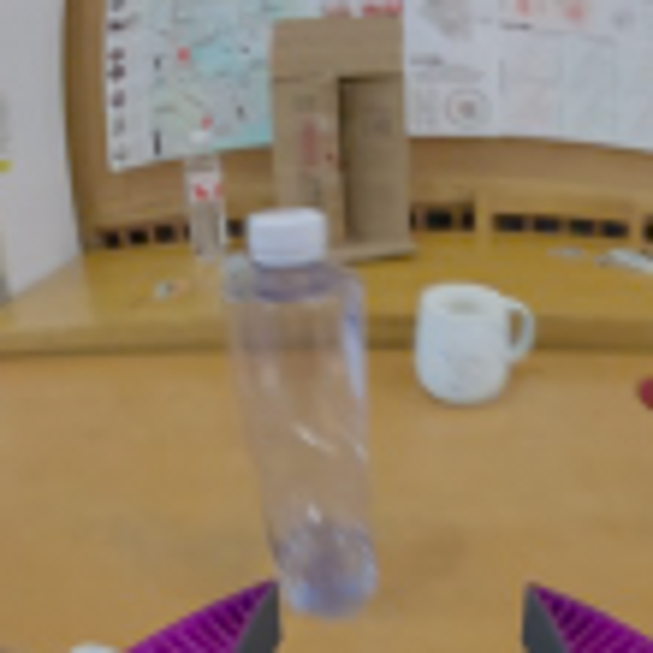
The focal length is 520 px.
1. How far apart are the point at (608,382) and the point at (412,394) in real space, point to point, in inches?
8.8 inches.
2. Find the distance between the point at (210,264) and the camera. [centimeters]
89.1 centimeters.
